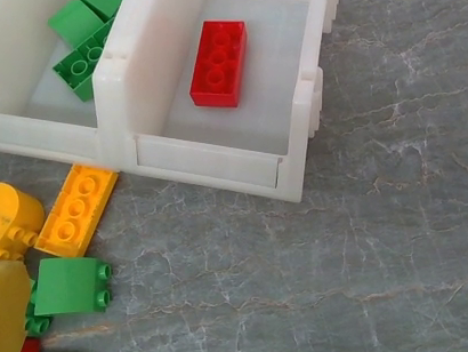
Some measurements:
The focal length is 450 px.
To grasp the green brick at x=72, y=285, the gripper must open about 4.0 cm.
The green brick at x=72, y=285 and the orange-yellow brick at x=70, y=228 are 4.5 cm apart.
